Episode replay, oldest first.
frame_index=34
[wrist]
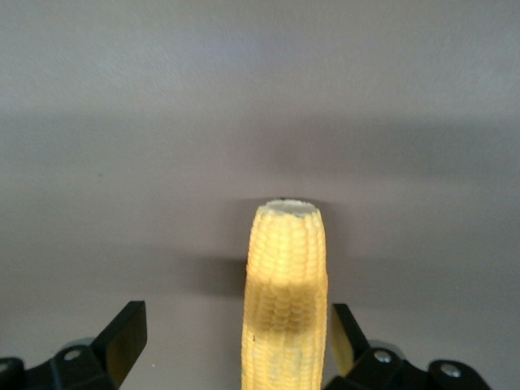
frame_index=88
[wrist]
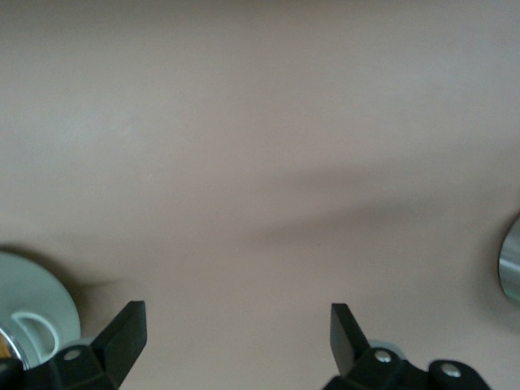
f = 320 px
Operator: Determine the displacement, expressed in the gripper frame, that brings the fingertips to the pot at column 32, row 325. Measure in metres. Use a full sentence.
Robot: From the current fingertip position, the pot at column 32, row 325 is reached by moving 0.278 metres to the left, 0.130 metres down and 0.220 metres forward.
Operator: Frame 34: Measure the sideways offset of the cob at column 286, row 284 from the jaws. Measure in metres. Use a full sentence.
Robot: The lateral move that lines the hand up with the cob at column 286, row 284 is 0.023 metres to the right.
